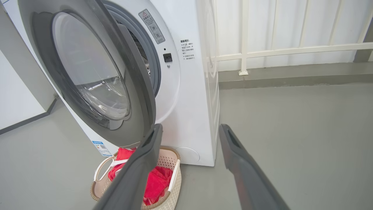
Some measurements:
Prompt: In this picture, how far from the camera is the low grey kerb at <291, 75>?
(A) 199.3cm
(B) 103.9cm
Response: B

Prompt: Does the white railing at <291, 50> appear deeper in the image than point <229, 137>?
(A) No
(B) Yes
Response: B

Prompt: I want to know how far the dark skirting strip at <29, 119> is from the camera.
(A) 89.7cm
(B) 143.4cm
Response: B

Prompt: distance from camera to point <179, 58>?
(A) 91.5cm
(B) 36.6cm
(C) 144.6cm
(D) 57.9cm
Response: B

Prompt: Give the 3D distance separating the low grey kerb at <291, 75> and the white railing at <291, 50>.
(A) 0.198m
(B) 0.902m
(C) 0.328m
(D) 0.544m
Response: A

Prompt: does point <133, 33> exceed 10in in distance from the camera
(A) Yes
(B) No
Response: A

